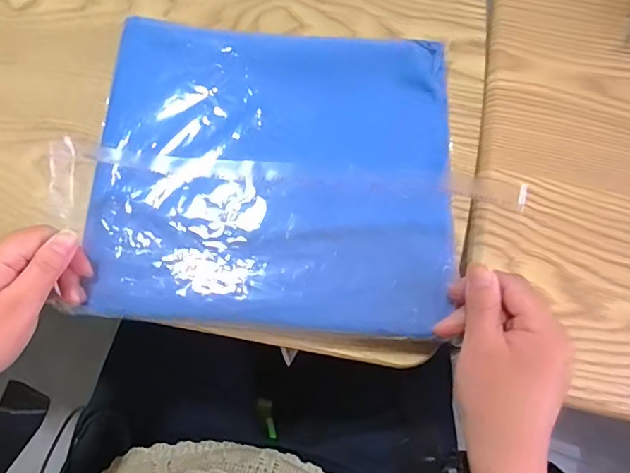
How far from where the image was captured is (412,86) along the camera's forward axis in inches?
14.35

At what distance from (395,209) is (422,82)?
0.356 ft

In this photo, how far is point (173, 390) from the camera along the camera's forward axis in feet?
1.842

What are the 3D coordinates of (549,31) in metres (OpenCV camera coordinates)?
(0.219, -0.194, 0.444)

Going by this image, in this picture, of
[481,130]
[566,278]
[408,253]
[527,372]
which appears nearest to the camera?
[527,372]

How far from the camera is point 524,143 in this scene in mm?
397

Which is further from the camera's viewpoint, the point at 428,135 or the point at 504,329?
the point at 428,135

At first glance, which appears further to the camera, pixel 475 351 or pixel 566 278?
pixel 566 278

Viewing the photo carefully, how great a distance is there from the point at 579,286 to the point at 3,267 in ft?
1.307

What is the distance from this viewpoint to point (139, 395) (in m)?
0.531

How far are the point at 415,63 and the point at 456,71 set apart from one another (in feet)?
0.253

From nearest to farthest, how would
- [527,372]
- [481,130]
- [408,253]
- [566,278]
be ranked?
[527,372]
[408,253]
[566,278]
[481,130]

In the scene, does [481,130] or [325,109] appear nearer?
[325,109]

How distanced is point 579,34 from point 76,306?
0.493 meters

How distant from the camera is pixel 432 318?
1.032 ft

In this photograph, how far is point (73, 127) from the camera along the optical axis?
37.1cm

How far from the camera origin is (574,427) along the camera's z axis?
3.698 feet

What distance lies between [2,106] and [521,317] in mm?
427

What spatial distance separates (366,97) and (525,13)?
0.690 ft

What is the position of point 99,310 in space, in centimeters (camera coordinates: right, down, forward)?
(-15.1, 5.1, 31.0)

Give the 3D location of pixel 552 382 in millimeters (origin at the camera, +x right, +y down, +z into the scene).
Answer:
(132, 81, 274)

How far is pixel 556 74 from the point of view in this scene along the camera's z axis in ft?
1.378

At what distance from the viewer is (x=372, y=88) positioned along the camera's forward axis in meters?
0.362
